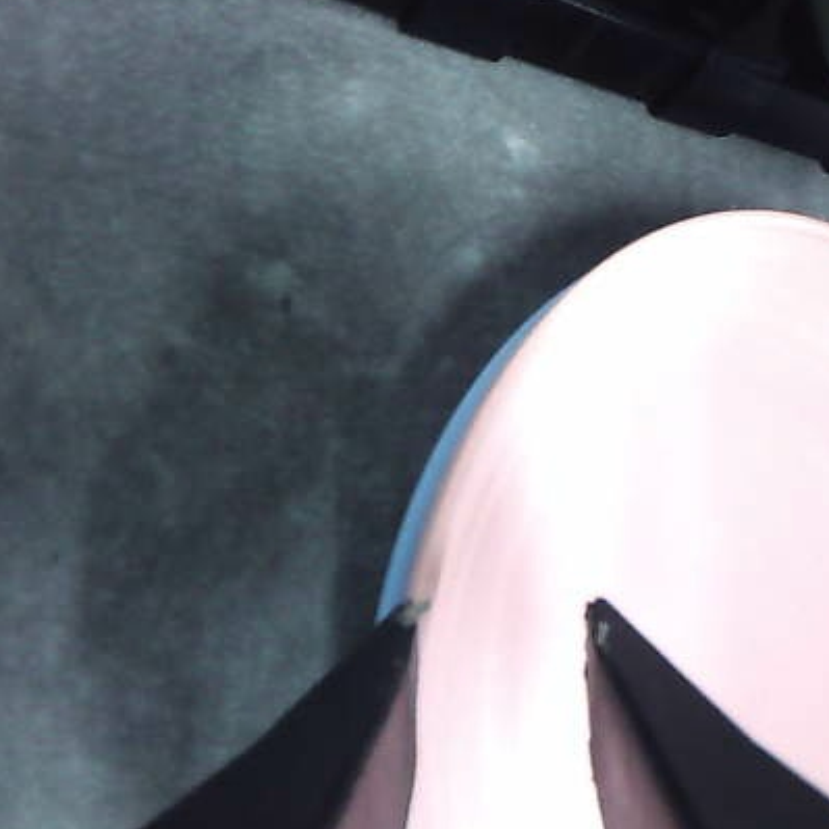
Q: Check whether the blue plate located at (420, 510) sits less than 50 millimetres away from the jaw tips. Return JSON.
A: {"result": true}
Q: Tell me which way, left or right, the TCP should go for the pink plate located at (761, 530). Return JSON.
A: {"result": "right"}
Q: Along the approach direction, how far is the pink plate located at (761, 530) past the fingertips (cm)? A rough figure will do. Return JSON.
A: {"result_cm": 9}
